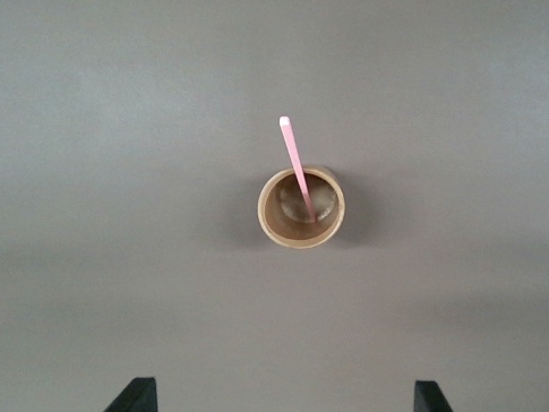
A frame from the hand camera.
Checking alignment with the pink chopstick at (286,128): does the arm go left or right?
left
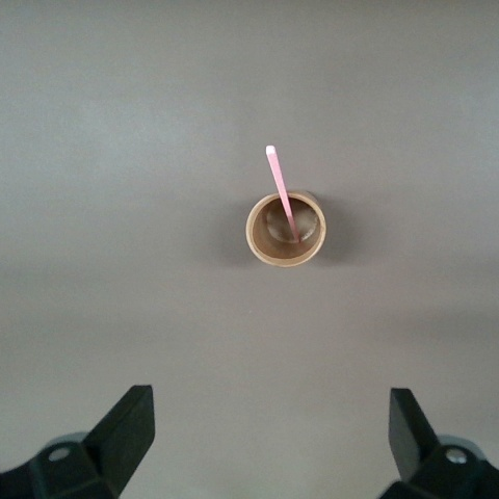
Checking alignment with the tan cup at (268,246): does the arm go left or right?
left
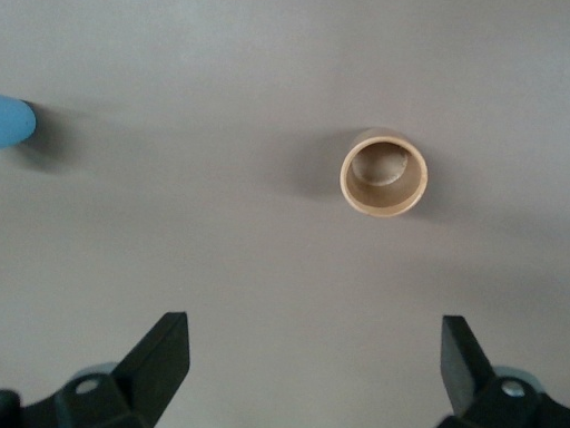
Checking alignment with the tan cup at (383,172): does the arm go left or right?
right
